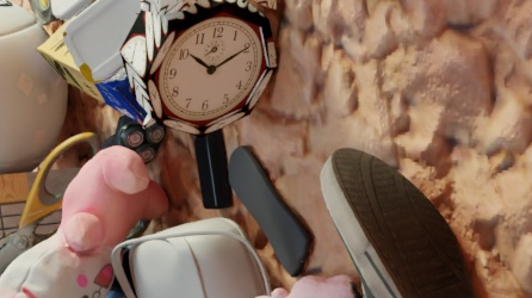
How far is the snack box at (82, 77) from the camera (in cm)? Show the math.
Edge pixels: (46, 40), (144, 117)
True size ≈ 12.0 cm
Size in the image = √((144 − 46)² + (117 − 40)²) = 125 px
Focal length ≈ 1090 px
Distance = focal length × true size ÷ size in the image = 1090 × 12.0 ÷ 125 = 104.6 cm
